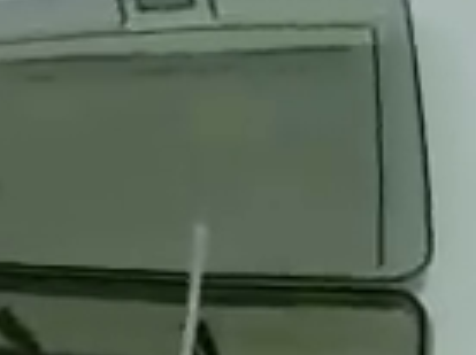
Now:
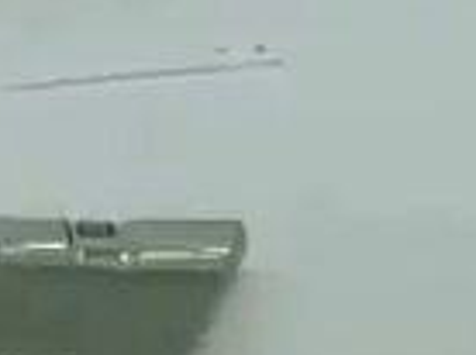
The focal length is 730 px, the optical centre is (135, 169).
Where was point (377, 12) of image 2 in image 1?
out of view
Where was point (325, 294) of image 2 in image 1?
out of view
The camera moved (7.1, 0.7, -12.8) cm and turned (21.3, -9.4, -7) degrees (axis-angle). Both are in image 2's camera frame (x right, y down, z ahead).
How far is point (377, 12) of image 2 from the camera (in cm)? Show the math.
Same point in image 1: out of view, so can't triangulate
Depth: about 61.6 cm
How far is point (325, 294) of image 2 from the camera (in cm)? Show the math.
Same point in image 1: out of view, so can't triangulate
Depth: about 32.5 cm
